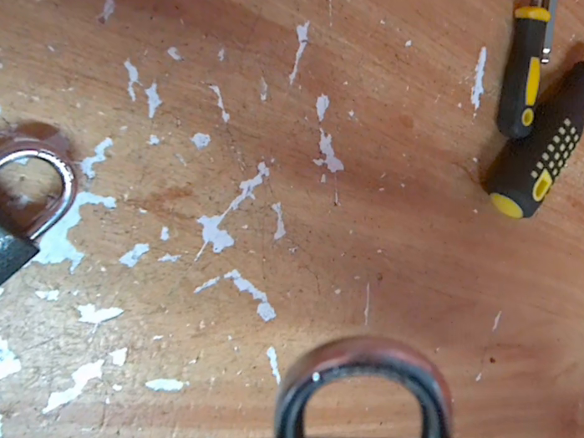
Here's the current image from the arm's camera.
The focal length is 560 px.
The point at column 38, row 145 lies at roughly 17.8 cm from the camera.
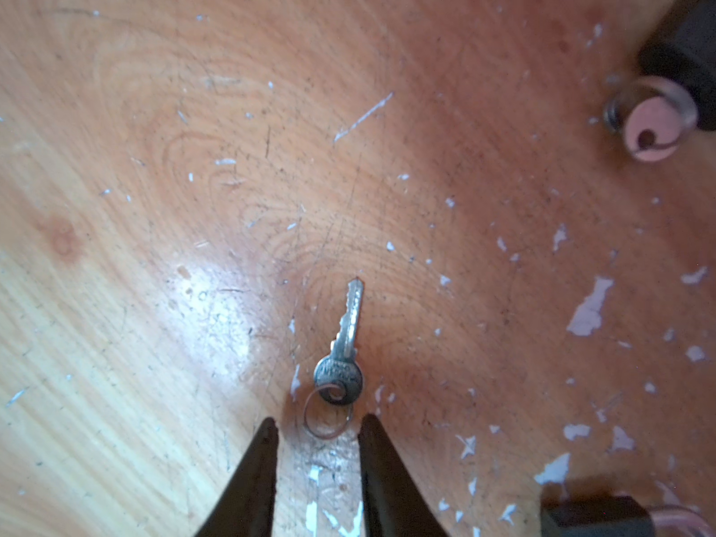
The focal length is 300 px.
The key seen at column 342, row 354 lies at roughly 10.2 cm from the camera.
